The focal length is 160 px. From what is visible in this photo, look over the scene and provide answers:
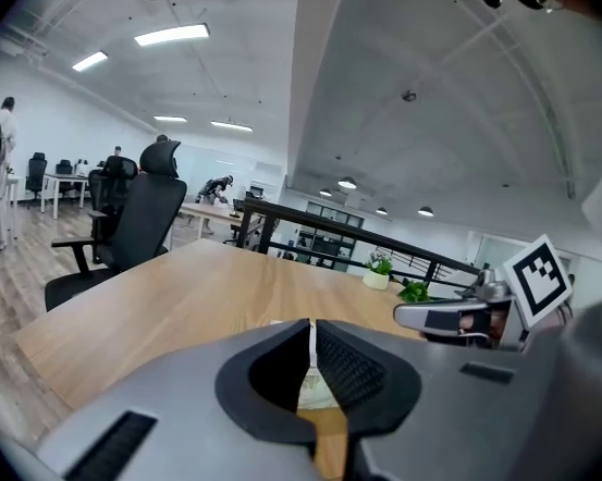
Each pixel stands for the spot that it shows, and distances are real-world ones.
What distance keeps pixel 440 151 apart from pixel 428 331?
195.12 inches

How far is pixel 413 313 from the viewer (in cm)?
14.9

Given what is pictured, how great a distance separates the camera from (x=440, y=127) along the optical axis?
7.708ft

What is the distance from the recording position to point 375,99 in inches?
95.24

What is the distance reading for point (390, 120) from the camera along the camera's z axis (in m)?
2.815

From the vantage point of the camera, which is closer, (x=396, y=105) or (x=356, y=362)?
(x=356, y=362)

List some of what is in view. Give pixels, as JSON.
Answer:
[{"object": "pack", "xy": [319, 393]}]

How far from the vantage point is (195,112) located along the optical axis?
4025mm

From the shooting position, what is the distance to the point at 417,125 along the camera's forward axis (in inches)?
102.83

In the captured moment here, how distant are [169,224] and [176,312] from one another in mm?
489

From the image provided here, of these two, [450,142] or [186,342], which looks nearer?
[186,342]

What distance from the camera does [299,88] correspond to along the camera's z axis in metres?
1.240

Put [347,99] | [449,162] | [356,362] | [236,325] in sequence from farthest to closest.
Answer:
[449,162]
[347,99]
[236,325]
[356,362]

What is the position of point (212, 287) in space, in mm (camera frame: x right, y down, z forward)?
(-244, 131, 420)

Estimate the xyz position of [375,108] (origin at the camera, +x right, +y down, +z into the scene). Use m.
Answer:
(1.484, -2.728, 2.641)

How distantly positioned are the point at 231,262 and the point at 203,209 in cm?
155.0

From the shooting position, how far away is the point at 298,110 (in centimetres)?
162.1

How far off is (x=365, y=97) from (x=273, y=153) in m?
3.350
